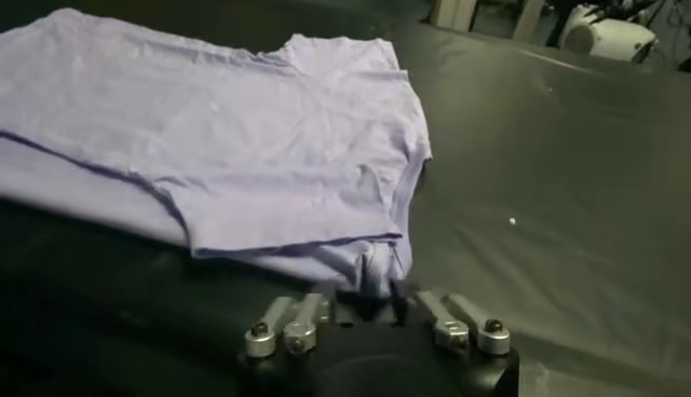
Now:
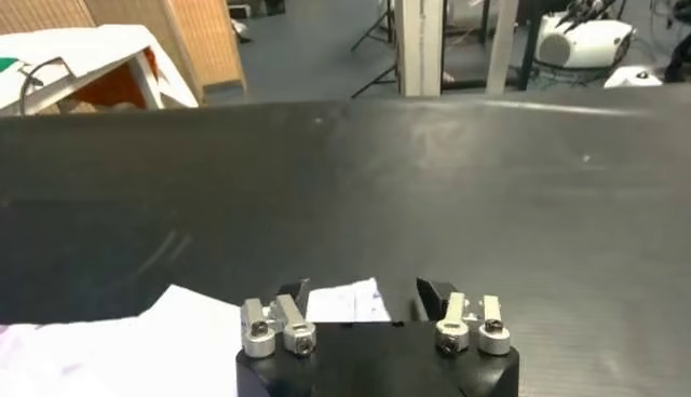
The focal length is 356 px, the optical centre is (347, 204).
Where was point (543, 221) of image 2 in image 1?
[506, 114]
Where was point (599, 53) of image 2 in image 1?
[619, 54]
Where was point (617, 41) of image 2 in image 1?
[637, 46]
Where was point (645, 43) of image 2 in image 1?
[663, 56]
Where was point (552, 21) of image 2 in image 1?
[584, 10]
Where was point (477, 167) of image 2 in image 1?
[476, 80]
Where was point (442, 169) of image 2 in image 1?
[453, 76]
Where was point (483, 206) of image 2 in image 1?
[473, 100]
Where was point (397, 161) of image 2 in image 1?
[425, 65]
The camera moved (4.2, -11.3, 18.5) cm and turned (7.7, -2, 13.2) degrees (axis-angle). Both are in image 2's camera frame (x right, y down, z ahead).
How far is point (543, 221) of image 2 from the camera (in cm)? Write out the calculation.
Same point in image 1: (506, 114)
Lens distortion: small
Corrected for the turn = (506, 114) rotated by (-7.7, 2, -13.2) degrees = (497, 128)
Parallax in y = 128 - 221 = -93 px
Pixels from centre = 128 - 204 = -76 px
Depth = (focal length * move down - pixels from centre * move ahead) / parallax = (356 * (-11.3) - (-76) * 18.5) / (-93) = (-4022.8 - (-1406)) / (-93) = -2616.8 / (-93) = 28.1 cm
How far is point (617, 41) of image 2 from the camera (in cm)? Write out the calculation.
Same point in image 1: (637, 46)
Lens distortion: small
Corrected for the turn = (637, 46) rotated by (-7.7, 2, -13.2) degrees = (602, 37)
Parallax in x = 602 - 617 = -15 px
Pixels from centre = 602 - 347 = 255 px
Depth = (focal length * move right - pixels from centre * move ahead) / parallax = (356 * 4.2 - 255 * 18.5) / (-15) = (1495.2 - 4717.5) / (-15) = -3222.3 / (-15) = 214.8 cm
